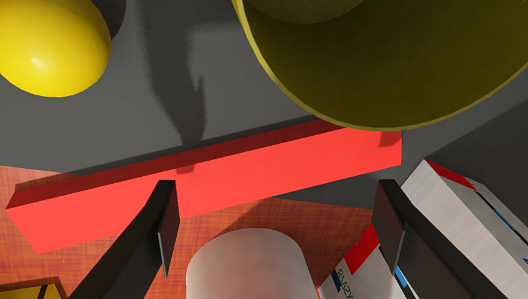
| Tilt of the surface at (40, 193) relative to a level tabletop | 90 degrees |
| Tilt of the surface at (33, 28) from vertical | 65 degrees |
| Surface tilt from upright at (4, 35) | 55 degrees |
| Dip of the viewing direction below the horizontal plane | 56 degrees |
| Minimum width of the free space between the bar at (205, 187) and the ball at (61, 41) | 50 mm |
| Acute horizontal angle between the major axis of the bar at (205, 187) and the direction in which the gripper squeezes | 10 degrees |
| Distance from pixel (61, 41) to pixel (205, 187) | 94 mm |
